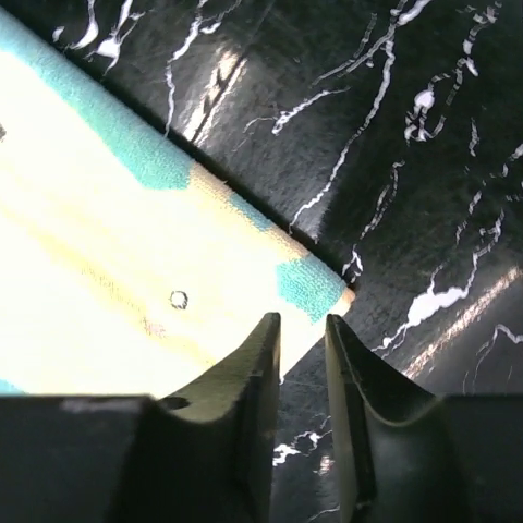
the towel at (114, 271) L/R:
left
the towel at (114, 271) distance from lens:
20.8 cm
